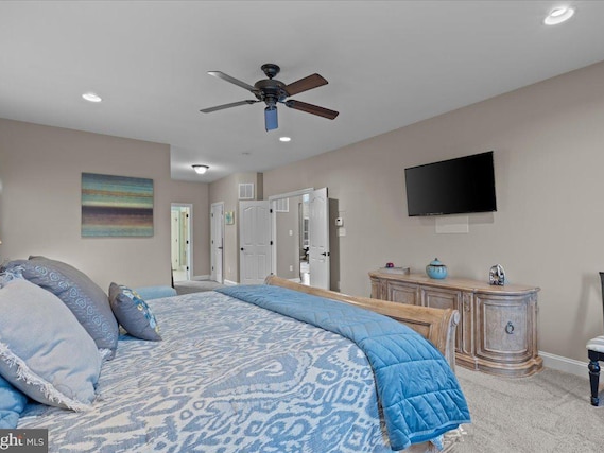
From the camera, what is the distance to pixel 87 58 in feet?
9.04

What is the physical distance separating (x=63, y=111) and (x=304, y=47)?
3.08 metres

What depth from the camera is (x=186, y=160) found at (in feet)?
21.0

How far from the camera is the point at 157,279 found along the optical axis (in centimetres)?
524

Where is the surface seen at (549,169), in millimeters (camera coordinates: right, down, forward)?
(2289, -530, 3035)

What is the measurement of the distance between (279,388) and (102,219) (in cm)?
455

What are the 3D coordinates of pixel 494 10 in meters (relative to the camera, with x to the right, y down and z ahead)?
(1.23, -1.39, 2.12)

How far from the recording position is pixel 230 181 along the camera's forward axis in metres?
7.95

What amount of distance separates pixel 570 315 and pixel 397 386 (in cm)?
249

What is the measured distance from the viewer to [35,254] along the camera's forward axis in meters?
4.40

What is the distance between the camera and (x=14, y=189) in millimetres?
4276

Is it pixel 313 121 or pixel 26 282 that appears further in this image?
pixel 313 121

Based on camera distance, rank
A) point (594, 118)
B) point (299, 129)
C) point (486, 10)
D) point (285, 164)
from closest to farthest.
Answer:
point (486, 10) < point (594, 118) < point (299, 129) < point (285, 164)

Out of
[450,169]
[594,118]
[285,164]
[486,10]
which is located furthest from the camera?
[285,164]

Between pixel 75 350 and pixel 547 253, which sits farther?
pixel 547 253

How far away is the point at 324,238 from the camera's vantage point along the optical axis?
17.9 ft

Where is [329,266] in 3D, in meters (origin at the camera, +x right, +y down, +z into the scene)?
(0.46, 0.66, 5.49)

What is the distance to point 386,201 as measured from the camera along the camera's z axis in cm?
467

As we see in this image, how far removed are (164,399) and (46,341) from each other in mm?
432

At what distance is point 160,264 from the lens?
5277 millimetres

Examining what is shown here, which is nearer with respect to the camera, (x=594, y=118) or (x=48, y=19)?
(x=48, y=19)

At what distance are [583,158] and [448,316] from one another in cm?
230

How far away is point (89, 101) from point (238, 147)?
2.20m
